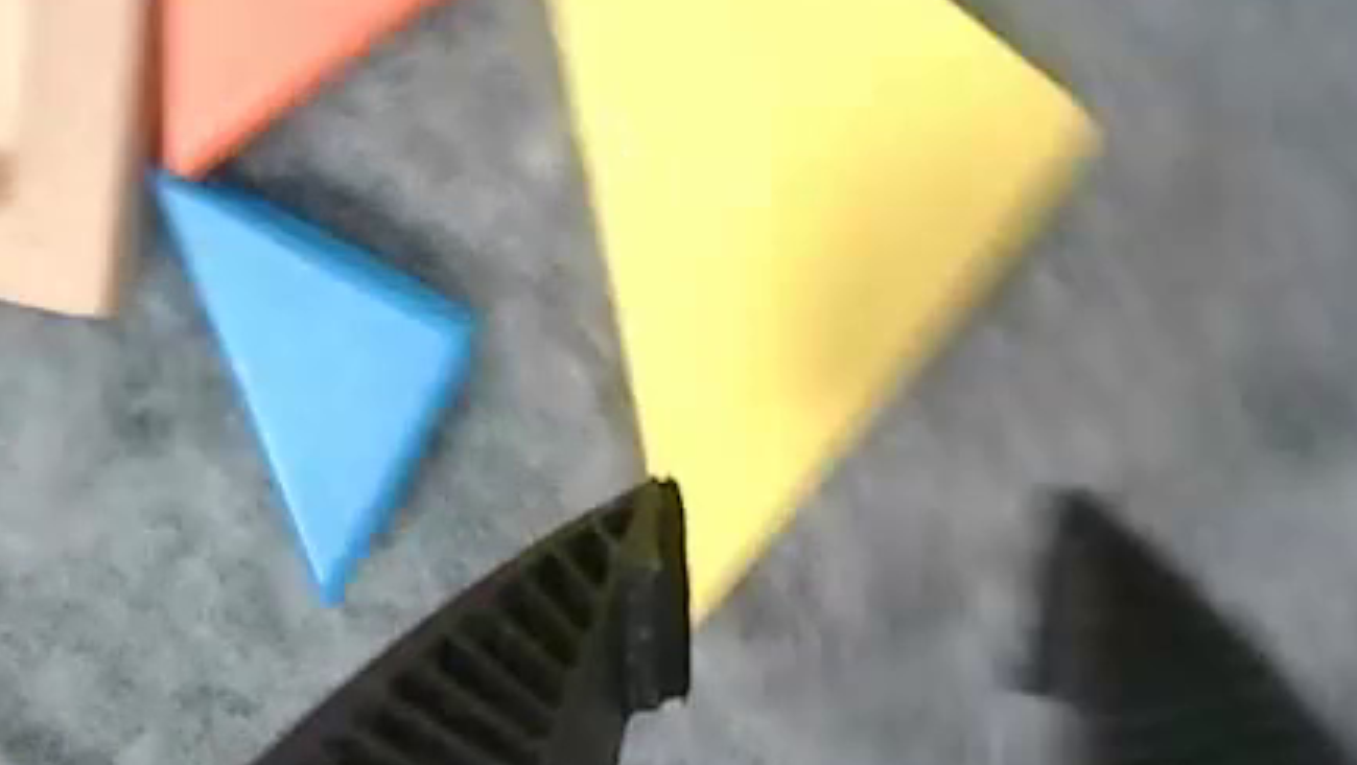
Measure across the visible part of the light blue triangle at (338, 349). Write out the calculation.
Actual size ~ 2.4 cm
Endpoints: (239, 391), (456, 301)
Apparent size = sqrt((456 - 239)**2 + (391 - 301)**2) = 235 px
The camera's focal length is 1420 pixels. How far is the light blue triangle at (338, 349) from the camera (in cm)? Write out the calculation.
Depth = focal length * actual size / apparent size = 1420 * 2.4 / 235 = 14.5 cm
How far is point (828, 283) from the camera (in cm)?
15.1
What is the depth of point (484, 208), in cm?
15.2
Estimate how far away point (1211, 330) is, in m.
0.158
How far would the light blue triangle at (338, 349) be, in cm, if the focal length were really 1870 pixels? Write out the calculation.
Depth = focal length * actual size / apparent size = 1870 * 2.4 / 235 = 19.1 cm
